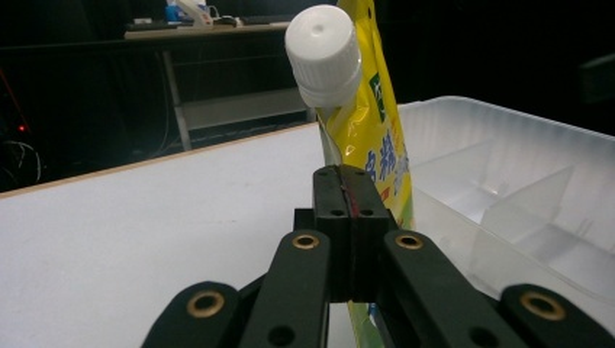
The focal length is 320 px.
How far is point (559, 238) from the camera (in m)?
0.283
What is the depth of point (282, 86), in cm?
180.3
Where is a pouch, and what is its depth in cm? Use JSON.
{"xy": [370, 131], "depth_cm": 13.0}
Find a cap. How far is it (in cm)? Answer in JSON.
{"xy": [324, 50], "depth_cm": 9.9}
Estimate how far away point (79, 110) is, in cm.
146.8
